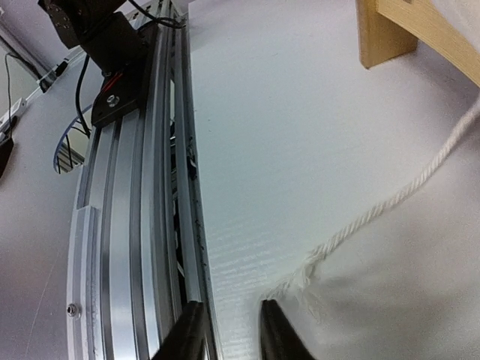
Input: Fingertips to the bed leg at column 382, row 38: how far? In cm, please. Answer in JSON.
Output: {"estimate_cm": 20.5}
